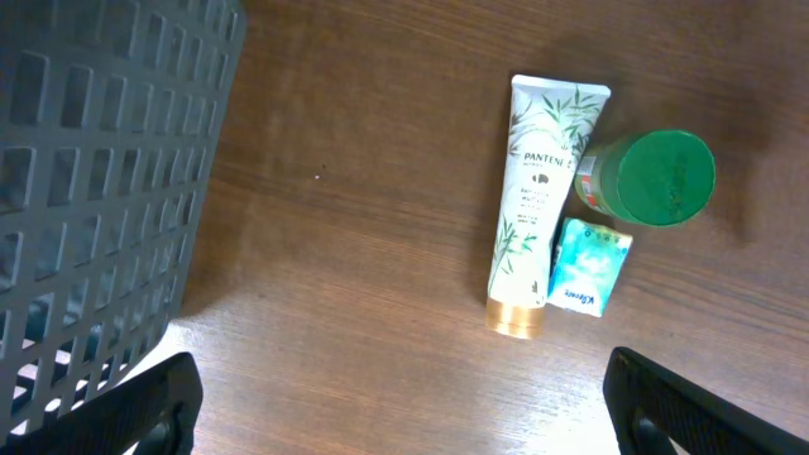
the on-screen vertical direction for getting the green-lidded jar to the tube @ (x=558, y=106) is up
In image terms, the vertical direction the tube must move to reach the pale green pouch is down.
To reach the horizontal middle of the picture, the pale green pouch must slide left.
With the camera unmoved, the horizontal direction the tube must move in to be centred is left.
